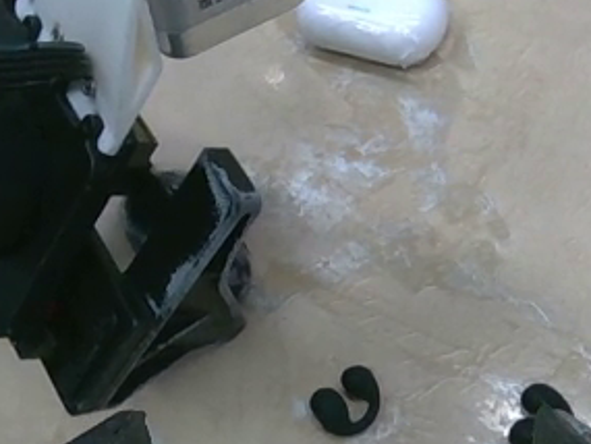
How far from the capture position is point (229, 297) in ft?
0.97

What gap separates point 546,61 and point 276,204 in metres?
0.13

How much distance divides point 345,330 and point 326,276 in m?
0.02

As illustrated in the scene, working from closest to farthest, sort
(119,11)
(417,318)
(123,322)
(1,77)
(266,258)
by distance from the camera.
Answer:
(119,11), (1,77), (123,322), (417,318), (266,258)

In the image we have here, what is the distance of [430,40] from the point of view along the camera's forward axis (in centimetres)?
34.4

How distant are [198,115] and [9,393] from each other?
14.5 cm

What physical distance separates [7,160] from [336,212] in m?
0.15

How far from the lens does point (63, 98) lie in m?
0.22

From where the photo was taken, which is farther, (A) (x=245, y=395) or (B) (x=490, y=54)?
(B) (x=490, y=54)

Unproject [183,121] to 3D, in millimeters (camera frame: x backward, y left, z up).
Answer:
(-376, 49, 44)

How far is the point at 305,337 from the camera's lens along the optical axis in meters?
0.32

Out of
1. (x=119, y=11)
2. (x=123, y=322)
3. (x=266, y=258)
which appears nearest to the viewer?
(x=119, y=11)

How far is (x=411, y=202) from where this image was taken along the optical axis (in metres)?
0.33

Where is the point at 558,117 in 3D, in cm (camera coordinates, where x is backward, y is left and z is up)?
(-33.4, -10.7, 4.2)

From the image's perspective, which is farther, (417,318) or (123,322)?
(417,318)

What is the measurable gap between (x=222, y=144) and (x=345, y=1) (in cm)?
7.9

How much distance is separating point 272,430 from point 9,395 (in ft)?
0.38

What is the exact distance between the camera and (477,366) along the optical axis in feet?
0.98

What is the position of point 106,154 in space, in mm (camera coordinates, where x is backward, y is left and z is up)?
(-217, 48, 17)

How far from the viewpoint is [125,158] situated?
0.720 ft

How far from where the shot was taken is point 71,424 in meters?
0.33

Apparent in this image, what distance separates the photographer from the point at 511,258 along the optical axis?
1.031 feet

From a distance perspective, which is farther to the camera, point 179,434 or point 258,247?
point 258,247
